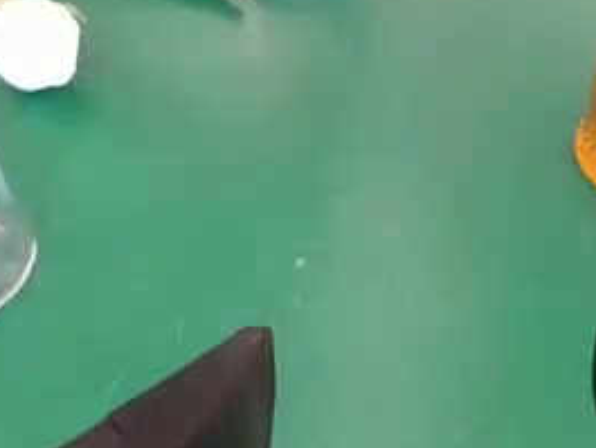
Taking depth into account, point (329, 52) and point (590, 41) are 12.1cm apart.
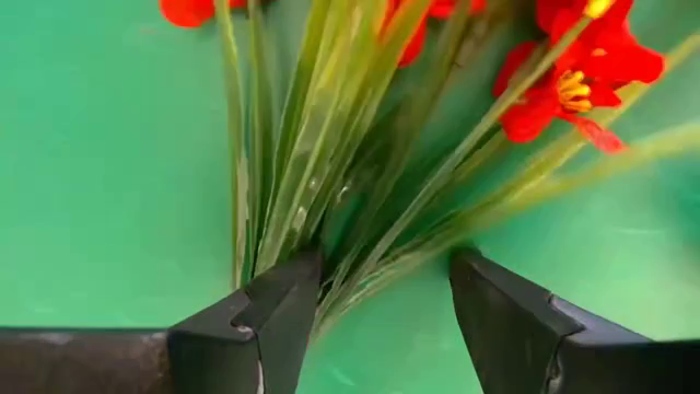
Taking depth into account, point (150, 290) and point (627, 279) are 14.6cm apart.
